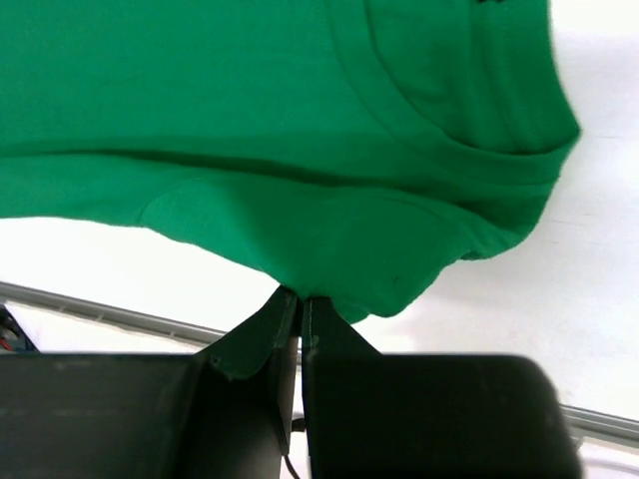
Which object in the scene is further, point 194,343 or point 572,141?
point 194,343

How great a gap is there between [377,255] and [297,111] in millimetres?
92

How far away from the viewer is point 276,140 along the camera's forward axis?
229 mm

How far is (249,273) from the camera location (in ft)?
1.038

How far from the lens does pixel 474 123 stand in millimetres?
193

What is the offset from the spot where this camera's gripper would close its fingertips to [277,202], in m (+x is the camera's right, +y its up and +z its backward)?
(-0.018, 0.042, -0.078)

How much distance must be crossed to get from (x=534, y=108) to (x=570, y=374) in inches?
8.22

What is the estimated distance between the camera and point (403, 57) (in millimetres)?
186

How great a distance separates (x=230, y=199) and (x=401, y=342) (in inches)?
7.13

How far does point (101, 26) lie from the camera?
0.715 ft

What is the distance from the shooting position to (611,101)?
17.5cm

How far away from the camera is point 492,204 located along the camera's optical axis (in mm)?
210

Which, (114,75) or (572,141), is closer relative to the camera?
(572,141)

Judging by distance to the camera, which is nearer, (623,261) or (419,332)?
(623,261)

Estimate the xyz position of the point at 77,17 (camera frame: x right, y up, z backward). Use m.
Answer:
(-0.137, 0.129, -0.219)

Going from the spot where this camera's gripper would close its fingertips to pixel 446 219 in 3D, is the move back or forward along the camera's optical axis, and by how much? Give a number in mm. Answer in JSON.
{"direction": "forward", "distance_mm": 61}

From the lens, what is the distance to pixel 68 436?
0.031 m

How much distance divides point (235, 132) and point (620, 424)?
360mm

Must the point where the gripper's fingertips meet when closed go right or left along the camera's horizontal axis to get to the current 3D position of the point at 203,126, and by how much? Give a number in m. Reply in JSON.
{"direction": "left", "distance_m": 0.064}

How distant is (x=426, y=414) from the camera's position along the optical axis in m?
0.032

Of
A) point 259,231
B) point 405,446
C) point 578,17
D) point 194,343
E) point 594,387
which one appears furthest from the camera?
point 194,343

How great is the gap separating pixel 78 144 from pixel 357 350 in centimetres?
27.2

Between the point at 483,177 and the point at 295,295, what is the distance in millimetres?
131

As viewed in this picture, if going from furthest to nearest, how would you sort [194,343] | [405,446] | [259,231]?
[194,343] > [259,231] > [405,446]

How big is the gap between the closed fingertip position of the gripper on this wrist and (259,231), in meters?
0.077

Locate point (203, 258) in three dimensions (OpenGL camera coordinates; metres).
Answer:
(-0.096, -0.011, -0.320)

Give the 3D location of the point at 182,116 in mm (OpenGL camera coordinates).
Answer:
(-84, 78, -236)
